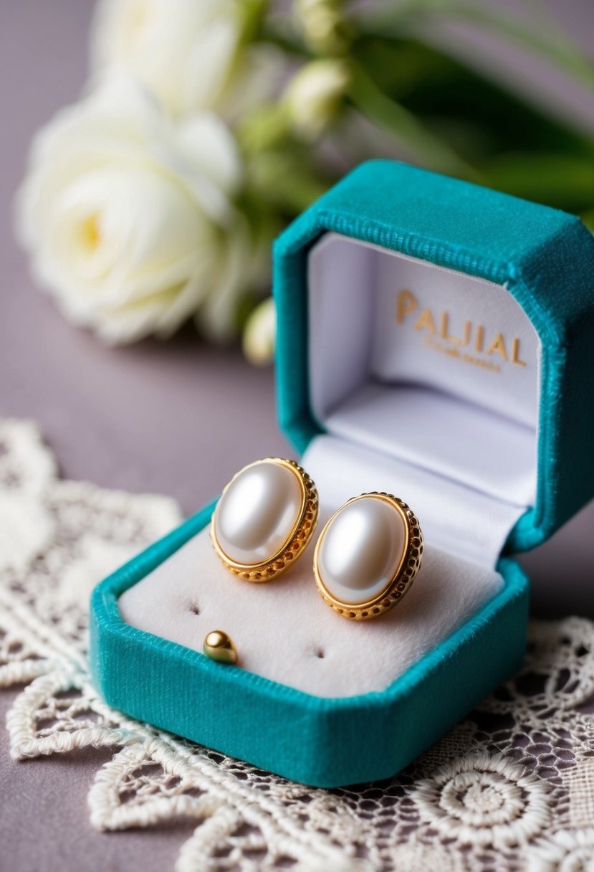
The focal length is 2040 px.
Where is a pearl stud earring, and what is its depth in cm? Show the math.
Location: (367, 556)
Edge pixels: (343, 616), (392, 495)
Size in pixels = sqrt((392 - 343)^2 + (616 - 495)^2) = 131 px
Physical size: about 1.8 cm
Distance from the camera = focal length * physical size / size in pixels = 2040 * 1.8 / 131 = 28.0 cm
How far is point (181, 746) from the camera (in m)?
0.286
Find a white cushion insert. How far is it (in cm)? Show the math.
Location: (305, 618)
Edge pixels: (120, 608), (488, 600)
Size in pixels = sqrt((488 - 120)^2 + (608 - 600)^2) = 368 px
Physical size: about 5.1 cm
Distance from the camera = focal length * physical size / size in pixels = 2040 * 5.1 / 368 = 28.3 cm
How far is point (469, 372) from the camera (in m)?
0.316
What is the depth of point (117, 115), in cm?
35.5
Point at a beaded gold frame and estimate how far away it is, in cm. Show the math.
Location: (291, 540)
Edge pixels: (246, 580), (308, 475)
Size in pixels = sqrt((308 - 246)^2 + (580 - 475)^2) = 122 px
Physical size: about 1.7 cm
Distance from the camera = focal length * physical size / size in pixels = 2040 * 1.7 / 122 = 28.4 cm
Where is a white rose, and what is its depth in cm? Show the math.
Location: (136, 215)
Edge pixels: (79, 103), (217, 338)
Size in pixels = sqrt((217 - 79)^2 + (338 - 103)^2) = 273 px
Physical size: about 4.8 cm
Distance from the camera = focal length * physical size / size in pixels = 2040 * 4.8 / 273 = 35.9 cm
